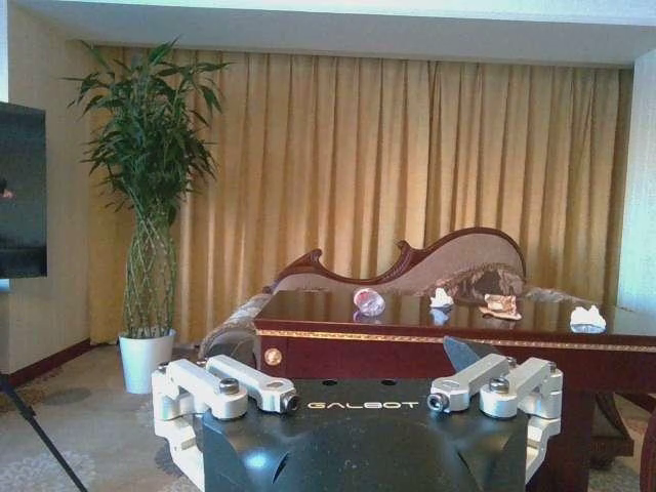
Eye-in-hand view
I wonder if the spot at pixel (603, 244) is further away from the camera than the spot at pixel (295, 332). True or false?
True
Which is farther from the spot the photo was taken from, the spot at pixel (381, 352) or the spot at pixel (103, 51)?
The spot at pixel (103, 51)
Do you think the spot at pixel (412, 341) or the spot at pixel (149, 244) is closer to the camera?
The spot at pixel (412, 341)
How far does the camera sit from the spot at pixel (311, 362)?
105.0 cm
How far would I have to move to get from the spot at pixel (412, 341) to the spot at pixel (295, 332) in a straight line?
30.2 cm
